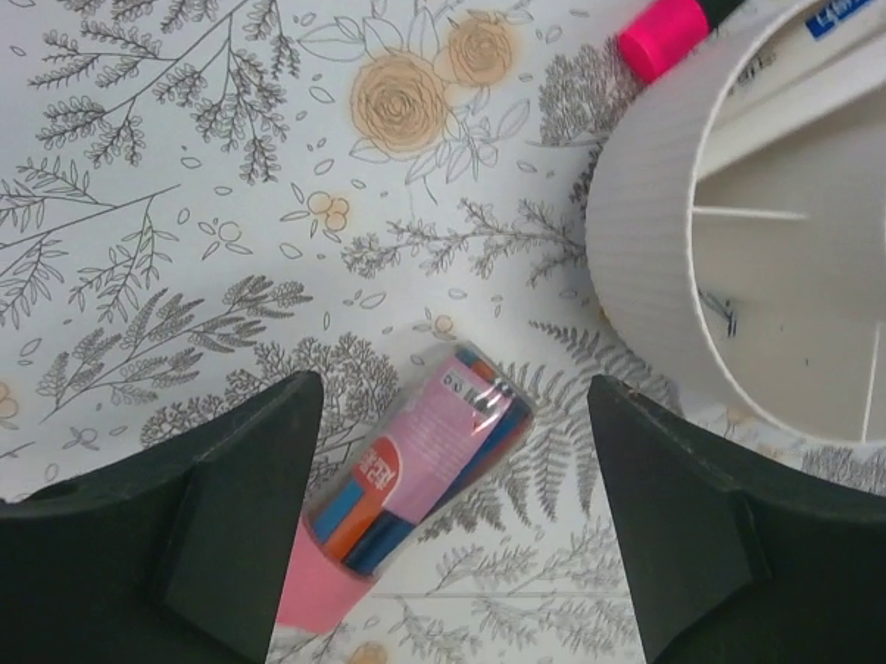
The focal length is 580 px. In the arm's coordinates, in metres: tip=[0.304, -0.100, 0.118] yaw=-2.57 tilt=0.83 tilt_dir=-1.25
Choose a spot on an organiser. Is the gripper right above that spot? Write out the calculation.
Organiser: pixel (773, 281)
Going straight down, the gripper lands at: (396, 339)
Gap right in the picture ≈ 0.122 m
Gap up in the picture ≈ 0.026 m
Picture right, in the arm's axes = (cos(yaw), sin(yaw)) = (cos(-2.57), sin(-2.57)) = (-0.841, -0.541)
Picture up, in the arm's axes = (-sin(yaw), cos(yaw)) = (0.541, -0.841)
Move = gap right * picture right + gap up * picture up = 0.122 * (-0.841, -0.541) + 0.026 * (0.541, -0.841) = (-0.089, -0.088) m
New position = tip + move = (0.304, -0.100) + (-0.089, -0.088) = (0.215, -0.188) m
Distance to move = sqrt((-0.089)^2 + (-0.088)^2) = 0.125 m
Lined up (within 0.02 m)? 0.125 >= 0.02, so no
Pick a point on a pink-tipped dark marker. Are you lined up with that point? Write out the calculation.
Pink-tipped dark marker: pixel (688, 12)
Going straight down, the gripper lands at: (396, 339)
Gap right in the picture ≈ 0.119 m
Gap up in the picture ≈ 0.137 m
Picture right, in the arm's axes = (cos(yaw), sin(yaw)) = (cos(-2.57), sin(-2.57)) = (-0.841, -0.541)
Picture up, in the arm's axes = (-sin(yaw), cos(yaw)) = (0.541, -0.841)
Move = gap right * picture right + gap up * picture up = 0.119 * (-0.841, -0.541) + 0.137 * (0.541, -0.841) = (-0.026, -0.180) m
New position = tip + move = (0.304, -0.100) + (-0.026, -0.180) = (0.278, -0.280) m
Distance to move = sqrt((-0.026)^2 + (-0.180)^2) = 0.182 m
Lined up (within 0.02 m)? 0.182 >= 0.02, so no
